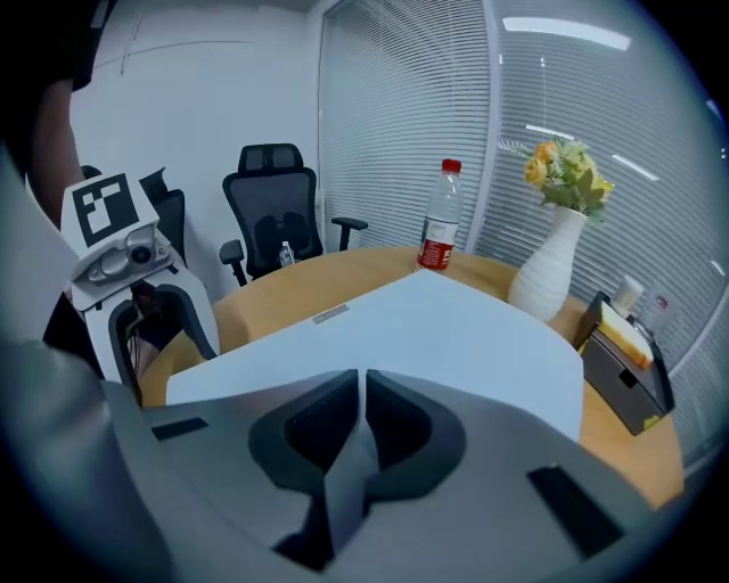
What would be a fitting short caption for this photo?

Gripper's view of an office table

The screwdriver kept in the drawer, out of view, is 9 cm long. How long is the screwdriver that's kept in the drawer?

The screwdriver is 9 cm long.

Range to the spot at pixel (269, 261)?

88.2 cm

What's the range from the camera to the lid @ (451, 166)?

22.3 cm

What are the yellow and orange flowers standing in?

They are standing in a white vase.

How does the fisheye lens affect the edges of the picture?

The corners are black and the scene looks curved towards the edges.

